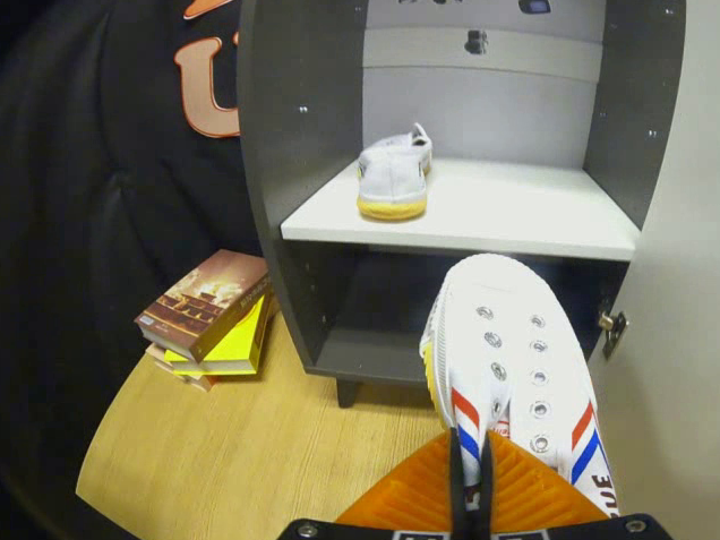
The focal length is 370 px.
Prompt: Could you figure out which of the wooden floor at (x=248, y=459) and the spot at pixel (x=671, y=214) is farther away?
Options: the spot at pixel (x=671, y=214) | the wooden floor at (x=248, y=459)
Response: the wooden floor at (x=248, y=459)

